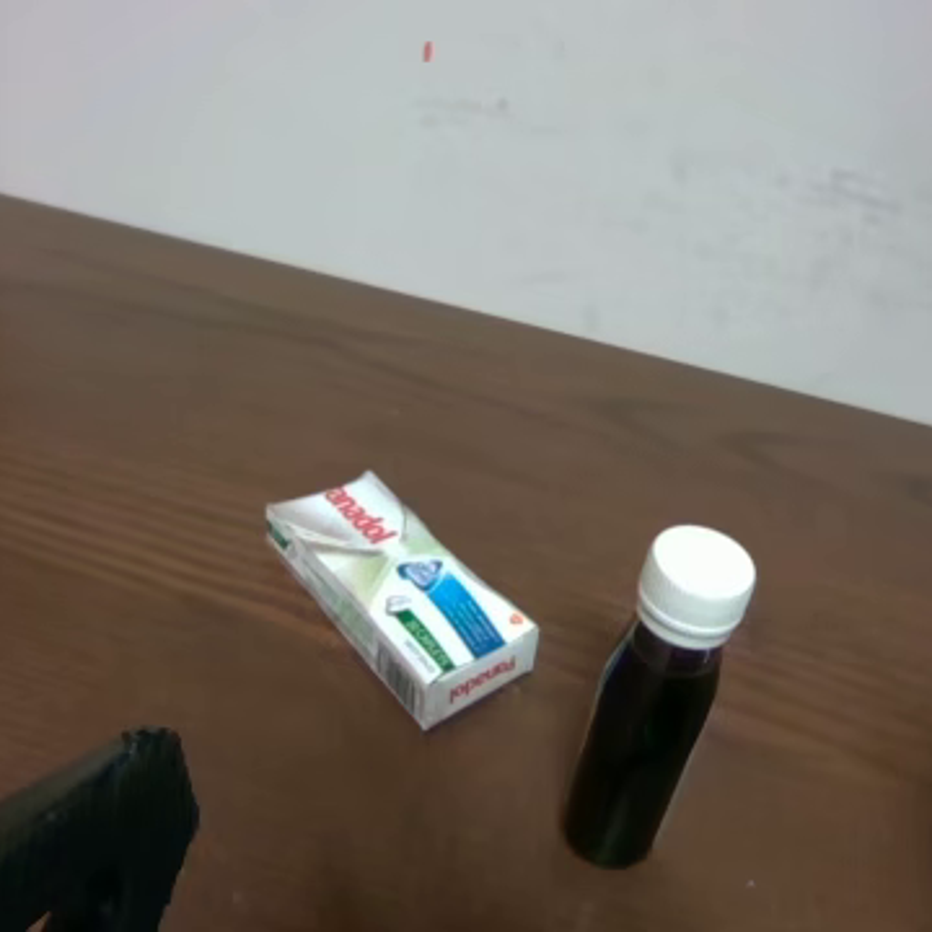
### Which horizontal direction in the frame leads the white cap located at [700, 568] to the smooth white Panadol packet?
left

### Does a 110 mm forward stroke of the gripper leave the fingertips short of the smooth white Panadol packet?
yes

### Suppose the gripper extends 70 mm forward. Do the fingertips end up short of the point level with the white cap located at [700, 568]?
yes

